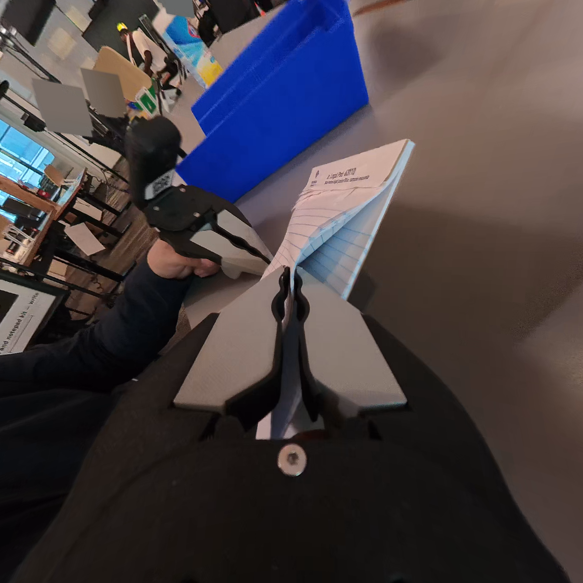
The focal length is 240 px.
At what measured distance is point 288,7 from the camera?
0.376 m

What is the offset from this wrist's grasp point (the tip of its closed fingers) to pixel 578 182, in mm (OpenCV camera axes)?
(189, -57, 9)

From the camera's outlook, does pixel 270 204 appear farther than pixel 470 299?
Yes

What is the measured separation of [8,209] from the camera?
12.424ft

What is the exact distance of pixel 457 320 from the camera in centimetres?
16.8

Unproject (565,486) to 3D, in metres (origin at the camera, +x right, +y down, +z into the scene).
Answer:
(0.130, 0.092, 0.116)

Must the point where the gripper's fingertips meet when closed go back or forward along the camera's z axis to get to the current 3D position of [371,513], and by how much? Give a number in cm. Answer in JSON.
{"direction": "back", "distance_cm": 11.0}

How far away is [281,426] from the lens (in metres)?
0.158

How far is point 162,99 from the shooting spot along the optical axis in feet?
4.032

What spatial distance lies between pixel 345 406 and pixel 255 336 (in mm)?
36

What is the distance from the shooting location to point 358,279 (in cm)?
22.5

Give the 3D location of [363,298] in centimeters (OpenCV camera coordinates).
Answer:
(6.3, 0.6, 21.5)

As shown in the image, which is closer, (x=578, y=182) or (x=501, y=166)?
(x=578, y=182)

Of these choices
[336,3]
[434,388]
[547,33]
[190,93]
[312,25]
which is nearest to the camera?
[434,388]

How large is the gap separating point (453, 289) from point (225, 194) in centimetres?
36.3

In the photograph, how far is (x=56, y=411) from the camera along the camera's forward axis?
1.023 feet

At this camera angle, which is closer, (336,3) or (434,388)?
(434,388)

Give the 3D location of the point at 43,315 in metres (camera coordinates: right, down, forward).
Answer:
(-0.682, 0.066, 0.672)

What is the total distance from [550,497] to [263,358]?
0.159 metres

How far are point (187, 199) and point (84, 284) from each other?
4.351m

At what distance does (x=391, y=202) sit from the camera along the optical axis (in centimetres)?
23.9

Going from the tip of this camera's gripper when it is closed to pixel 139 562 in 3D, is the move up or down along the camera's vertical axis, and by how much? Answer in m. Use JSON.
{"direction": "down", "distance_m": 0.056}

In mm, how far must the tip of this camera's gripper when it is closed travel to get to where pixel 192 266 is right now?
227

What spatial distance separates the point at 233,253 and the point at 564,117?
29.3 centimetres

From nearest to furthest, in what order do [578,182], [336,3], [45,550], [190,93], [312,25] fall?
[45,550] < [578,182] < [336,3] < [312,25] < [190,93]

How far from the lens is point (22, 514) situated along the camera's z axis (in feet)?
0.774

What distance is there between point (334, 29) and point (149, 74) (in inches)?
212.64
